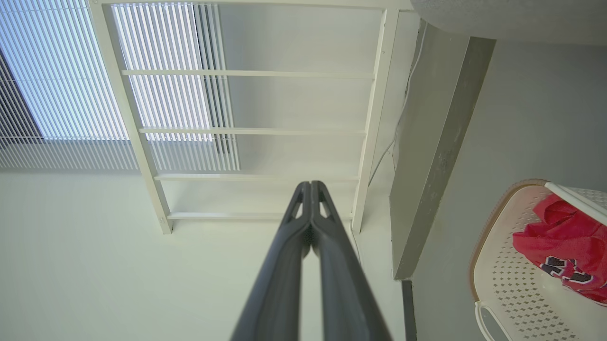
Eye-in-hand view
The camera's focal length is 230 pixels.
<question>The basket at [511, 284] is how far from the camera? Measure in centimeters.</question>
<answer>44.5 cm</answer>
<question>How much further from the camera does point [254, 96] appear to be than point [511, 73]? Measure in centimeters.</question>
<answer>49.3 cm</answer>
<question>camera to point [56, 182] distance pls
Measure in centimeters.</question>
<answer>111.2 cm</answer>
